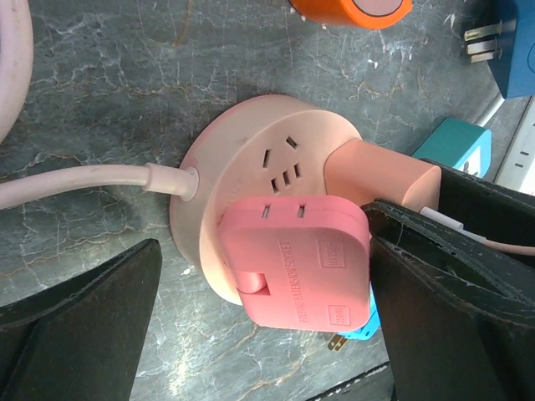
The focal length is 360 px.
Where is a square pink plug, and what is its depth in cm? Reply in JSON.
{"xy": [300, 258], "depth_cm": 12.8}
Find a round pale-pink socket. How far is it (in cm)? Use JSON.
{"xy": [242, 142], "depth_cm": 13.7}
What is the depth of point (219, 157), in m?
0.138
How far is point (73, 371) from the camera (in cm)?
8.2
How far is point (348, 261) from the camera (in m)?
0.124
